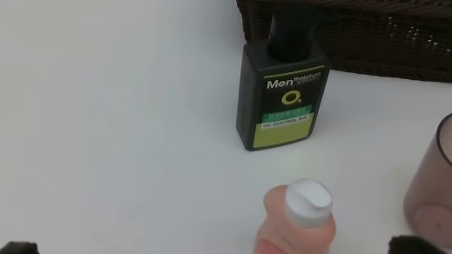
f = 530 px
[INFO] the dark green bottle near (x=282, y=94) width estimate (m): 0.077
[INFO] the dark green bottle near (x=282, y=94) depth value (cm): 47.4
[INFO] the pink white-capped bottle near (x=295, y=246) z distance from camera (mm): 382
